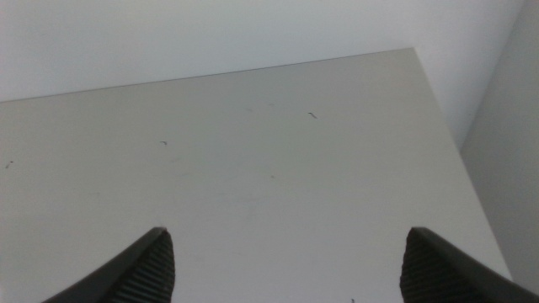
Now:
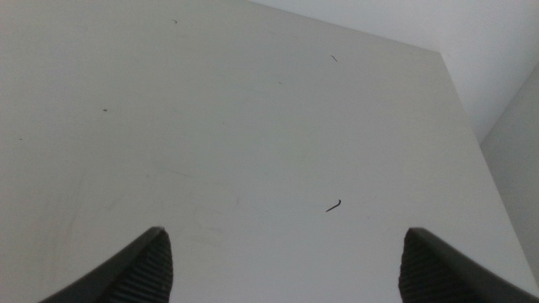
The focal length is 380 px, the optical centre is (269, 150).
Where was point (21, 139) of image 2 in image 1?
out of view
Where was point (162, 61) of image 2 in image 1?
[178, 203]
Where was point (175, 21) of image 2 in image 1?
[170, 143]
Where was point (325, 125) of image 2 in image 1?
[329, 216]
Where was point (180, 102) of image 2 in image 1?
[207, 246]
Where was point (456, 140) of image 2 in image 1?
[447, 176]
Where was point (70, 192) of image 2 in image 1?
out of view
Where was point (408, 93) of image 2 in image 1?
[393, 133]
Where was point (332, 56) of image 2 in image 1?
[314, 117]
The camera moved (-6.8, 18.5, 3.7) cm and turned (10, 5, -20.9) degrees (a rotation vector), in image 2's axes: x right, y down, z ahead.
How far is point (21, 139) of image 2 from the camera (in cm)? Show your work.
Match in image 1: out of view, so can't triangulate
Estimated depth ~ 28.7 cm
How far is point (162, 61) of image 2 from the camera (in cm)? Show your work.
Match in image 1: (178, 203)
Lens distortion: small
Corrected for the turn = (178, 203) rotated by (-10, -5, 20.9) degrees = (113, 229)
Parallax in y = 229 - 61 = 168 px
Pixels from centre = 229 - 150 = 79 px
Depth = (focal length * move down - pixels from centre * move ahead) / parallax = (380 * 18.5 - 79 * 3.7) / 168 = (7030 - 292.3) / 168 = 6737.7 / 168 = 40.1 cm
